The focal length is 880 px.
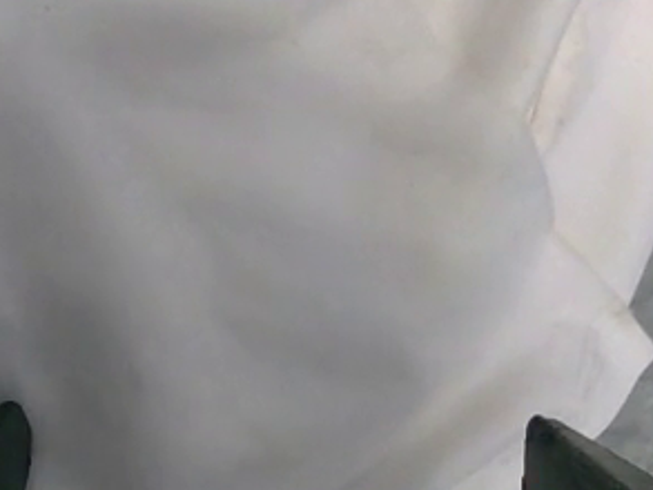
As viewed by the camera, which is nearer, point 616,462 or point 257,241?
point 616,462

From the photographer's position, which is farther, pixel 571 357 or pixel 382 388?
pixel 571 357

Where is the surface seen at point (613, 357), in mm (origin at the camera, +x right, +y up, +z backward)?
(79, -31, -239)

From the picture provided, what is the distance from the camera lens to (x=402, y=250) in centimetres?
19.5

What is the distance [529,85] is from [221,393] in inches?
3.83

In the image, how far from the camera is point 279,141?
0.564ft

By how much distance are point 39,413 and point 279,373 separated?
5.1cm

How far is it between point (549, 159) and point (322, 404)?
8.2 centimetres

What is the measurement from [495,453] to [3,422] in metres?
0.134

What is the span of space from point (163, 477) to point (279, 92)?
0.078 metres

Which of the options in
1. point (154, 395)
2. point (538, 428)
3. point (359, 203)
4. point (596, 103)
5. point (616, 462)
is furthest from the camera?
point (596, 103)

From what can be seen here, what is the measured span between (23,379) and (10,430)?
0.013 meters

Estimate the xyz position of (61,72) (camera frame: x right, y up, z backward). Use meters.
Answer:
(-0.044, 0.028, -0.145)

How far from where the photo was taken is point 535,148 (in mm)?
209

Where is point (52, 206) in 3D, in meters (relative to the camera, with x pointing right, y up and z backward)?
(-0.046, 0.006, -0.148)

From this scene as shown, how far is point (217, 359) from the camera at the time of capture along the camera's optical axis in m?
0.172

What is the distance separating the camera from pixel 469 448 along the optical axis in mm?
219

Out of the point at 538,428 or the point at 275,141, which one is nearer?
the point at 538,428

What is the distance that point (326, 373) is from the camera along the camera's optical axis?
188 mm

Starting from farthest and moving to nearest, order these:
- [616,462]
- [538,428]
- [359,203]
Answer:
[359,203] → [538,428] → [616,462]

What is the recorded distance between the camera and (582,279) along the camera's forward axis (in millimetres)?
216

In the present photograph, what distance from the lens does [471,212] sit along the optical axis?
8.09 inches

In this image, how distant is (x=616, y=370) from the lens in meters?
0.242
